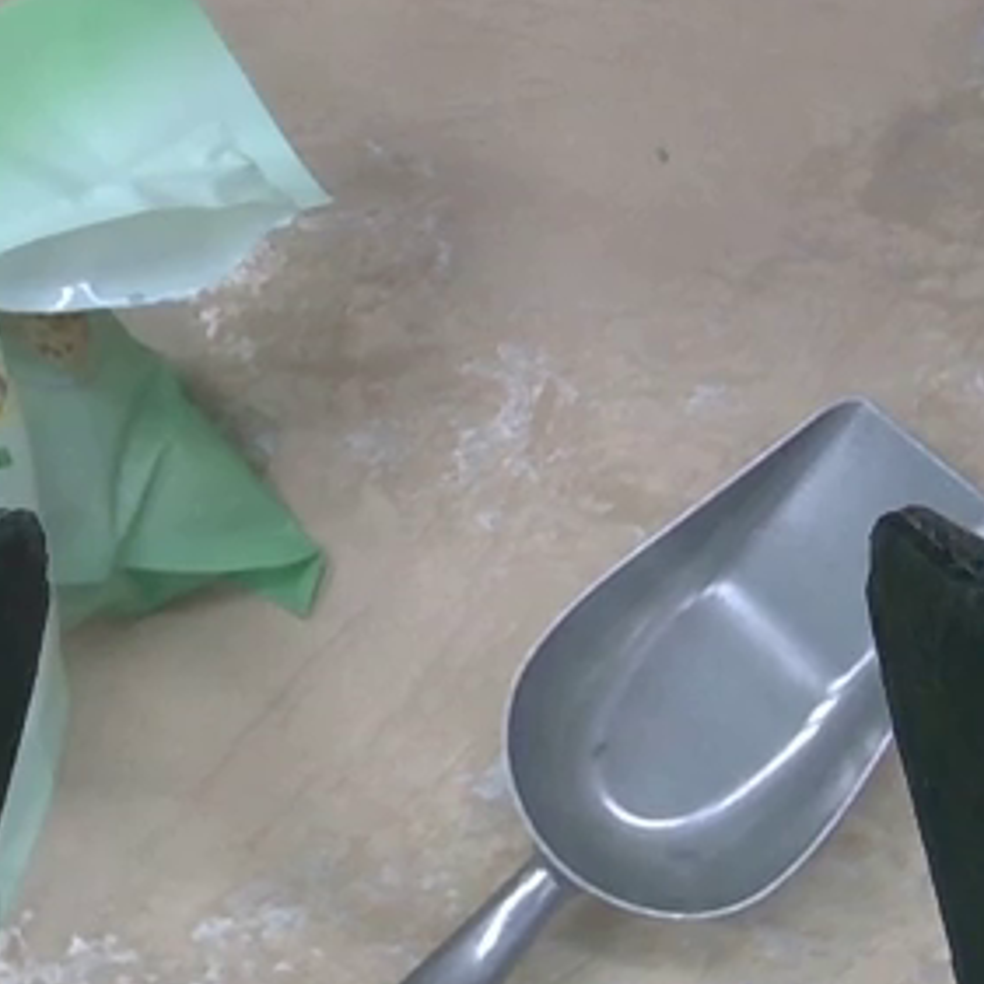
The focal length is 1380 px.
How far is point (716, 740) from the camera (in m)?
0.360
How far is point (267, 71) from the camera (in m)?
0.439
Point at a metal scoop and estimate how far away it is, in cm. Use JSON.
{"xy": [698, 719], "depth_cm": 36.2}
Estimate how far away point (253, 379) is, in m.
0.411
